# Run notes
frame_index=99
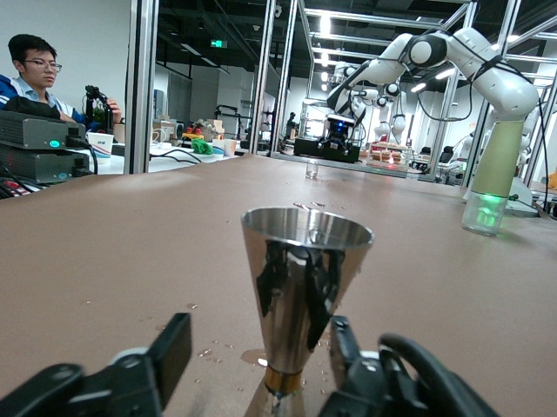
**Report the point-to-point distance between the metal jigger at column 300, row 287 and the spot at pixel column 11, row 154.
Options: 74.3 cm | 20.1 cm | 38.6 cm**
74.3 cm

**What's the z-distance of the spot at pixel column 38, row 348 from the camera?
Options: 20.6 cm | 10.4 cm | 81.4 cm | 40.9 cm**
20.6 cm

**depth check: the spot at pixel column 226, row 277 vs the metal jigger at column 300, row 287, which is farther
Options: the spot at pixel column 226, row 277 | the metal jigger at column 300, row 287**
the spot at pixel column 226, row 277

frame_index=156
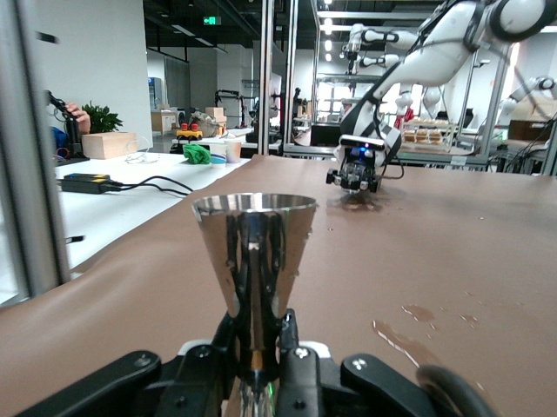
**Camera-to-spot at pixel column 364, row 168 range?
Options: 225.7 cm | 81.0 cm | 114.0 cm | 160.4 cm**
81.0 cm

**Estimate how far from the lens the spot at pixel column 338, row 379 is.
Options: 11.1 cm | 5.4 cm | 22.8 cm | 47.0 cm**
11.1 cm

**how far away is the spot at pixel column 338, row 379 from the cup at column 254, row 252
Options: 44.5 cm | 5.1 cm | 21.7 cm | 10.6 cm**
5.1 cm

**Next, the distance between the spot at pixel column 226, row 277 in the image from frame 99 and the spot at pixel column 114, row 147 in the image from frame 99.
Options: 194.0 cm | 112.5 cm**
112.5 cm

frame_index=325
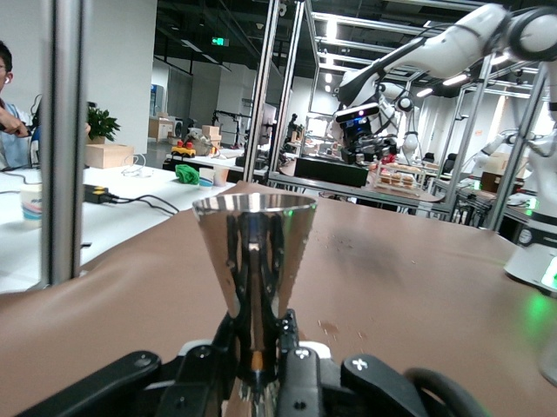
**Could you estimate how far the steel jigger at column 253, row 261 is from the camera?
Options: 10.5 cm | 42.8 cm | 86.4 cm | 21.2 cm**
10.5 cm

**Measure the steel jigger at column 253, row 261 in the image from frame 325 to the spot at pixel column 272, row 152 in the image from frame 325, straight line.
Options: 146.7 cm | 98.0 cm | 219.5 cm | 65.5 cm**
219.5 cm

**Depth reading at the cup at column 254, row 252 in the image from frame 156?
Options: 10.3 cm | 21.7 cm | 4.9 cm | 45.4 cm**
10.3 cm

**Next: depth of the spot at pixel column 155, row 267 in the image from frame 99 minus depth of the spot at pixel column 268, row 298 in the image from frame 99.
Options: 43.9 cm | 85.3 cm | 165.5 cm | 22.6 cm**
22.6 cm

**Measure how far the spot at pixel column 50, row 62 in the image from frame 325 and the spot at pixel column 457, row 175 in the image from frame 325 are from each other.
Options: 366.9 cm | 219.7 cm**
219.7 cm

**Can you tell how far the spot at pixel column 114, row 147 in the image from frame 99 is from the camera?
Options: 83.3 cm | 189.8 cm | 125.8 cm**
125.8 cm

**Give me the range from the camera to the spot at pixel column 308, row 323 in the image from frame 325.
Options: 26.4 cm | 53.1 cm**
53.1 cm

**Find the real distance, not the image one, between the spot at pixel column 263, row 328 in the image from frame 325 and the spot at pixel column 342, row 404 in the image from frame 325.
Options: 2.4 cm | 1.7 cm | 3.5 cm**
3.5 cm

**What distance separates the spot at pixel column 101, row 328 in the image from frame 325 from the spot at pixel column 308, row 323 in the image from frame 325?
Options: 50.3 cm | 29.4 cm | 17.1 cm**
29.4 cm

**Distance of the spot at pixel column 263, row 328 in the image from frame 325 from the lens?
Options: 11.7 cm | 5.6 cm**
11.7 cm

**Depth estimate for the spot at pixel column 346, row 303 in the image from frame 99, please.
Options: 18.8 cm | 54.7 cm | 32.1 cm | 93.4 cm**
32.1 cm

